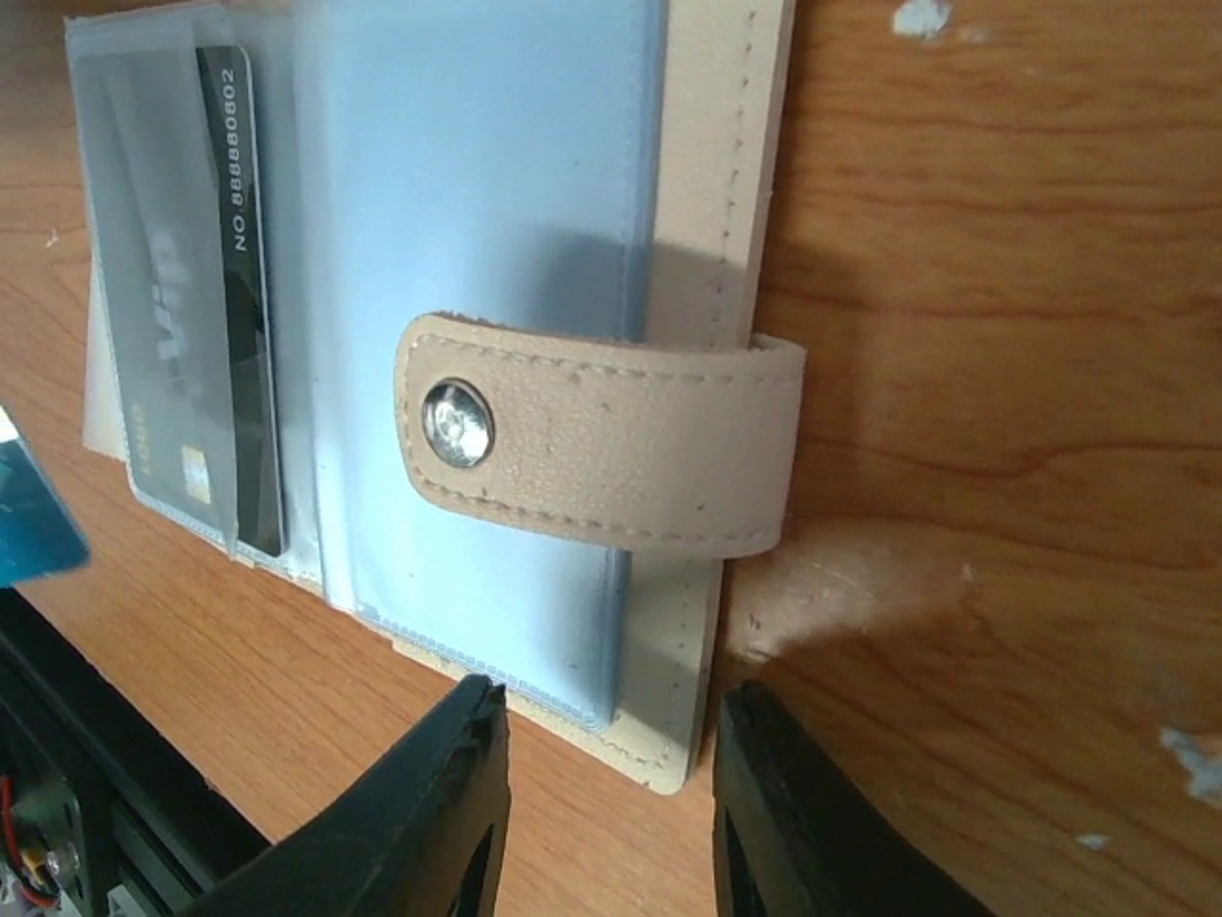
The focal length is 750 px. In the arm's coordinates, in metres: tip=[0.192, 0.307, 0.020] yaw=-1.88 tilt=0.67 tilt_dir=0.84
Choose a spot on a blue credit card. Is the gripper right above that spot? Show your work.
Blue credit card: at (41, 535)
Going straight down, the gripper lands at: (640, 695)
Gap right in the image ≈ -0.077 m
Gap up in the image ≈ 0.018 m
Image right, in the arm's axes = (cos(yaw), sin(yaw)) = (cos(-1.88), sin(-1.88)) = (-0.304, -0.953)
Image up, in the arm's axes = (-sin(yaw), cos(yaw)) = (0.953, -0.304)
Move = gap right × image right + gap up × image up = -0.077 × (-0.304, -0.953) + 0.018 × (0.953, -0.304) = (0.041, 0.068) m
Goal = tip + move = (0.192, 0.307) + (0.041, 0.068) = (0.233, 0.375) m
Distance to move = √(0.041² + 0.068²) = 0.079 m
Lined up (within 0.02 m)? 0.079 ≥ 0.02, so no
